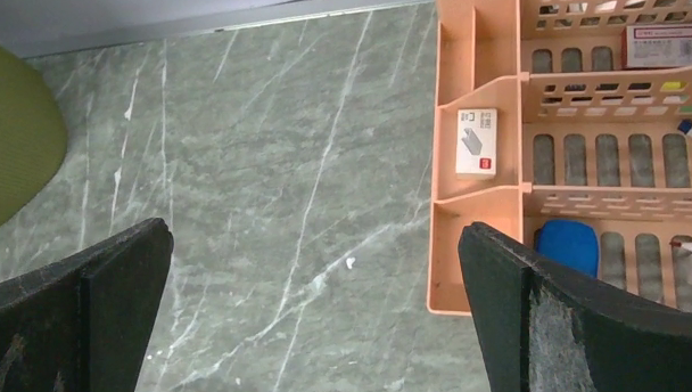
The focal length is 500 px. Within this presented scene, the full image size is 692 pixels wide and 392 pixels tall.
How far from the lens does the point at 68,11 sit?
55.9 cm

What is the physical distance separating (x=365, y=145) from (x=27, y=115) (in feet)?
1.169

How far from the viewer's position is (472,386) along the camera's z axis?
1.264 ft

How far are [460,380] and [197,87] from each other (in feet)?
1.259

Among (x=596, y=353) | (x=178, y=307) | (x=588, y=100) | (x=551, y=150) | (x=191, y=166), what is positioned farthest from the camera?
(x=191, y=166)

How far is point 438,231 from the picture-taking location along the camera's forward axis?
15.84 inches

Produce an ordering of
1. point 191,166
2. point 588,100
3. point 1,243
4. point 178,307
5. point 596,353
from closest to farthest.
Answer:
point 596,353 < point 588,100 < point 178,307 < point 191,166 < point 1,243

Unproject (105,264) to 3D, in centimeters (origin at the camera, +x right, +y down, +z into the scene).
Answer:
(-5.2, 1.5, 10.6)

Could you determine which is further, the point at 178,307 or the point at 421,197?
the point at 178,307

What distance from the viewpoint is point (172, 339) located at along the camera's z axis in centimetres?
46.0

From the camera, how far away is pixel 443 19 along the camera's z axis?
0.414 metres

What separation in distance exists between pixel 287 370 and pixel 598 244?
0.873ft

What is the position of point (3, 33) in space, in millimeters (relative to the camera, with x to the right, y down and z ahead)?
(-439, -207, 604)

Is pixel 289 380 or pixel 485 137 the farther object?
pixel 289 380

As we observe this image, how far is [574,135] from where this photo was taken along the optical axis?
410 millimetres

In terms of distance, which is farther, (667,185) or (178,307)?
(178,307)

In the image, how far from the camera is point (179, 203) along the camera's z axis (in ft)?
1.621

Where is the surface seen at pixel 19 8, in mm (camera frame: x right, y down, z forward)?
(-385, -220, 555)

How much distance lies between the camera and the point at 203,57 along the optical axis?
0.533m

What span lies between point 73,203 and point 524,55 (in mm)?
484

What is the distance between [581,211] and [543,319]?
308mm

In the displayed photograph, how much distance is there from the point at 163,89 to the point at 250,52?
10.9 cm

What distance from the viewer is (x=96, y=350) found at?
0.103m
